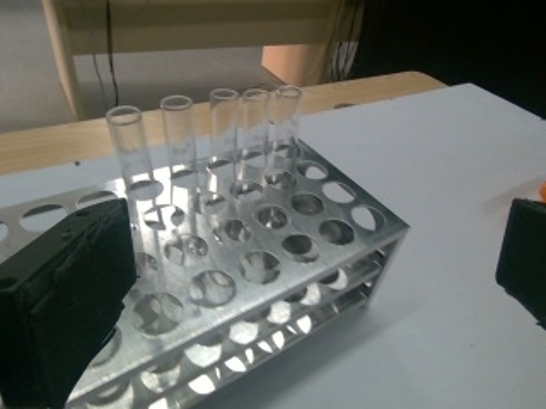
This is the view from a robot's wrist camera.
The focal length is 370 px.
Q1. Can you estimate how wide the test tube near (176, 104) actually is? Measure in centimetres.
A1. 1.4 centimetres

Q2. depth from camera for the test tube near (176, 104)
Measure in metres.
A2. 0.177 metres

